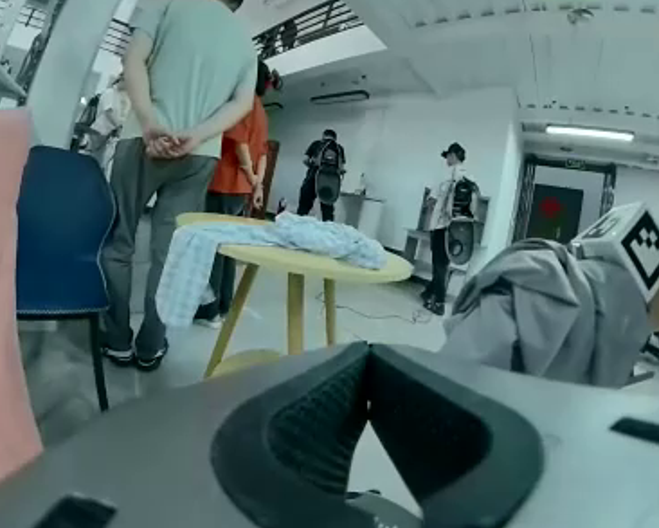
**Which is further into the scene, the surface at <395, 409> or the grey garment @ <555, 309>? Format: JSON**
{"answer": "grey garment @ <555, 309>"}

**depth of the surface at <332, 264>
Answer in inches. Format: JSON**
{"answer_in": 19.0}

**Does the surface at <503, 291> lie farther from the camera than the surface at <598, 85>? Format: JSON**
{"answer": false}

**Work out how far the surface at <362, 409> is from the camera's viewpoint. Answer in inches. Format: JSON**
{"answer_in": 4.5}

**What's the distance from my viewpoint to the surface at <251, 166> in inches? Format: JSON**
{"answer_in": 53.0}

